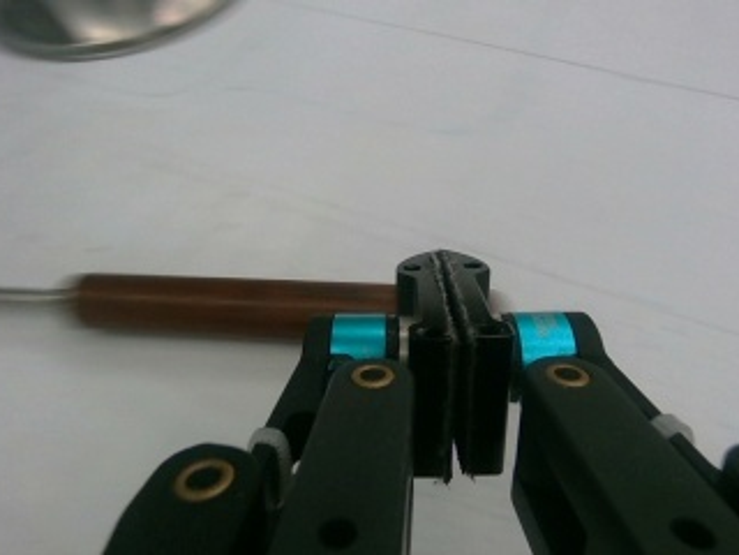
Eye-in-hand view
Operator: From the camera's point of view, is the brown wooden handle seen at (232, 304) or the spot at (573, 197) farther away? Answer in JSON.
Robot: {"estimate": "spot at (573, 197)"}
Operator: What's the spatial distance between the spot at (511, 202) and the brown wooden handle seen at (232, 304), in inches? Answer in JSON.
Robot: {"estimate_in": 4.0}
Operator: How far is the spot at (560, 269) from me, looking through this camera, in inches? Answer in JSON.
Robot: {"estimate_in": 6.3}
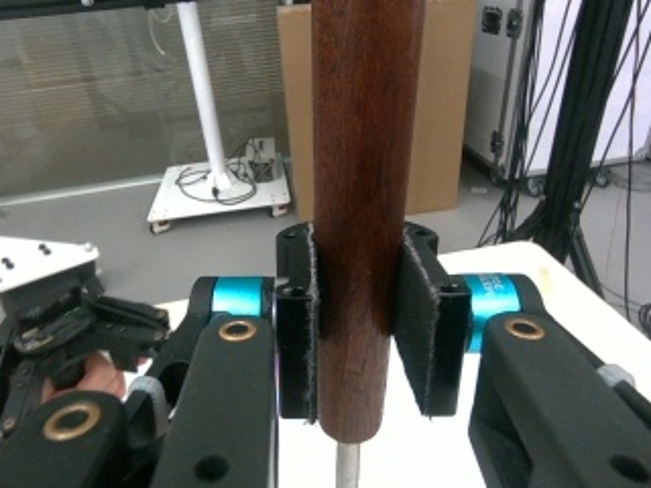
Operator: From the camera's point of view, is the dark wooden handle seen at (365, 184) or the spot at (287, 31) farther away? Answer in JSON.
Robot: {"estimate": "spot at (287, 31)"}
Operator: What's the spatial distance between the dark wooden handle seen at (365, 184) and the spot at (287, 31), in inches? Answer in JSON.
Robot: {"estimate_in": 72.3}
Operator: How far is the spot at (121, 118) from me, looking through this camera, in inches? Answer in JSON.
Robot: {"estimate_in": 101.5}
